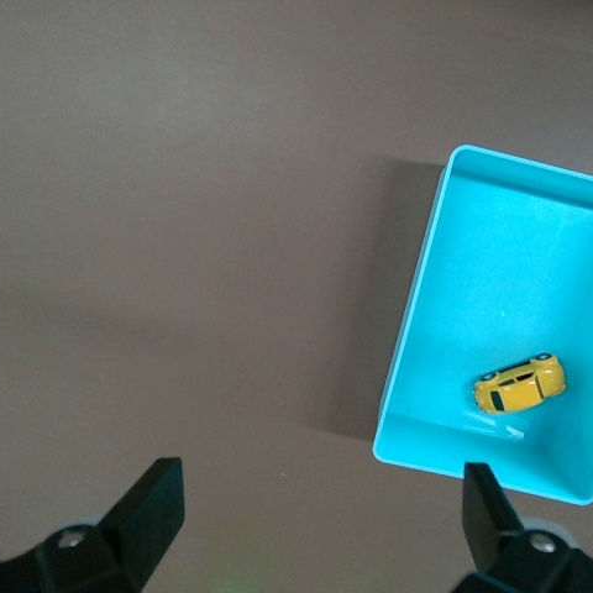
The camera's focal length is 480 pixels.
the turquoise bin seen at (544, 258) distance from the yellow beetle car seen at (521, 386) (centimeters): 15.0
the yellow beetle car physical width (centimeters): 5.0
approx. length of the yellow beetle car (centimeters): 10.3
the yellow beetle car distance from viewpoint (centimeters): 54.3
